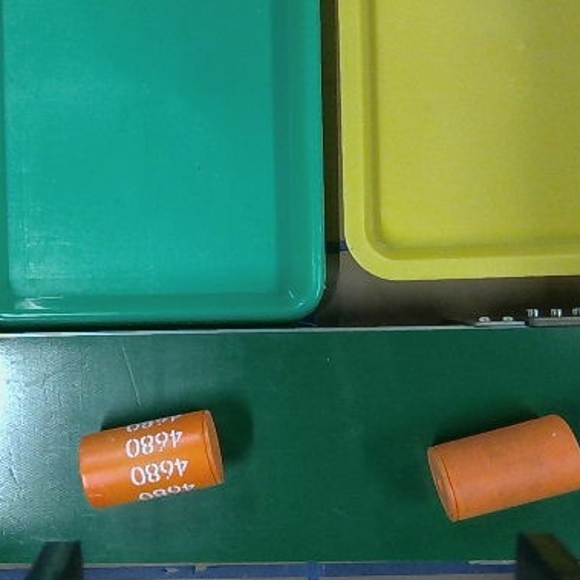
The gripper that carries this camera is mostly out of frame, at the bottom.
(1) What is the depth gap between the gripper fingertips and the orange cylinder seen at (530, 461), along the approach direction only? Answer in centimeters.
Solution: About 26.7 centimetres.
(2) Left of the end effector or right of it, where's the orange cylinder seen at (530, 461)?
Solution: Right.
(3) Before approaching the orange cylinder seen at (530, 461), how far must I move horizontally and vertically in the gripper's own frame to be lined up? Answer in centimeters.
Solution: 16.2 centimetres right, then 7.2 centimetres down.
